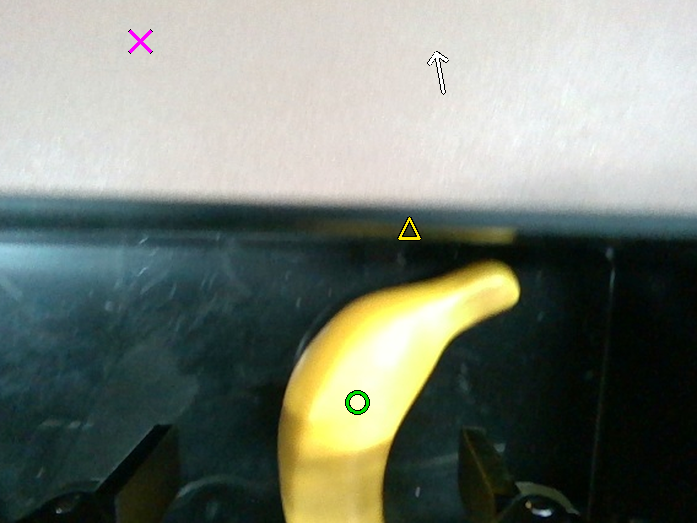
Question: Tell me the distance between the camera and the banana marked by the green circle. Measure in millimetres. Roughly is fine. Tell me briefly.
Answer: About 141 mm.

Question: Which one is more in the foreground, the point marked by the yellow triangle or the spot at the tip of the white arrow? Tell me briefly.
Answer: It's the point marked by the yellow triangle.

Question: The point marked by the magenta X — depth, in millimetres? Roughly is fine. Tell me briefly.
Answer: It's about 165 mm away.

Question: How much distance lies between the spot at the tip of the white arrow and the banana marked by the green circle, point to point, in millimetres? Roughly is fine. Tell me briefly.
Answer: Approximately 122 mm.

